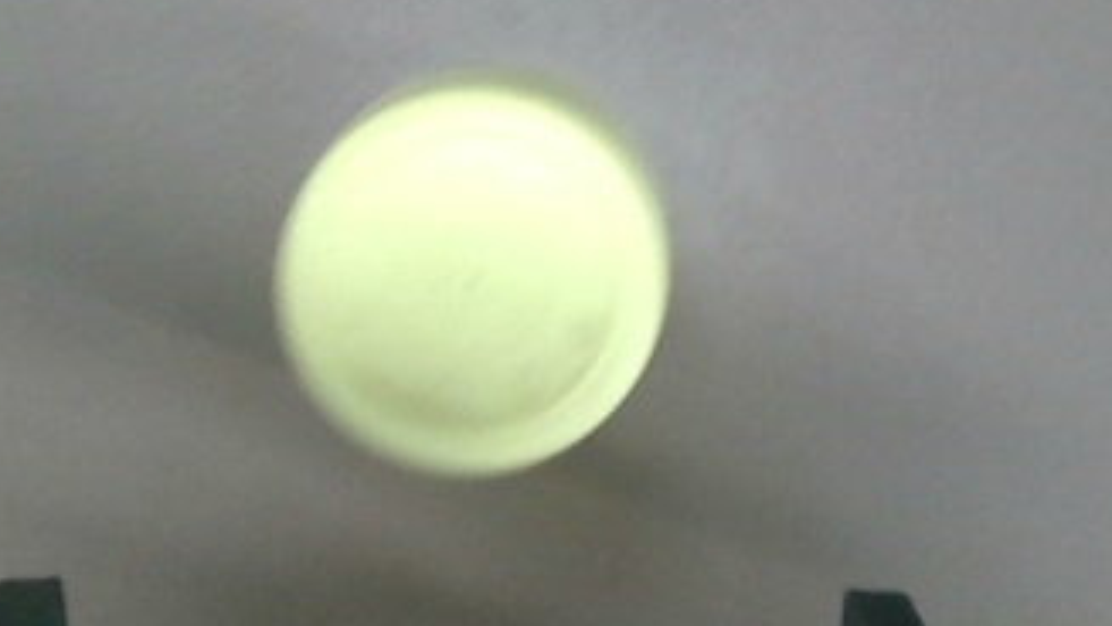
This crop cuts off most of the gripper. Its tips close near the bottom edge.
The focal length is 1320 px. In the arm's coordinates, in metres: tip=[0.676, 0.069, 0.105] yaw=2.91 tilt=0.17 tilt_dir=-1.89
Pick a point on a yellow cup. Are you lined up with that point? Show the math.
Yellow cup: pixel (467, 273)
Where the gripper would land: (488, 462)
Gap right in the picture ≈ 0.000 m
Gap up in the picture ≈ 0.043 m
Picture right, in the arm's axes = (cos(yaw), sin(yaw)) = (cos(2.91), sin(2.91)) = (-0.973, 0.230)
Picture up, in the arm's axes = (-sin(yaw), cos(yaw)) = (-0.230, -0.973)
Move = gap right × picture right + gap up × picture up = 0.000 × (-0.973, 0.230) + 0.043 × (-0.230, -0.973) = (-0.010, -0.042) m
Goal = tip + move = (0.676, 0.069) + (-0.010, -0.042) = (0.666, 0.027) m
Distance to move = √((-0.010)² + (-0.042)²) = 0.043 m
Lined up (within 0.02 m)? 0.043 ≥ 0.02, so no
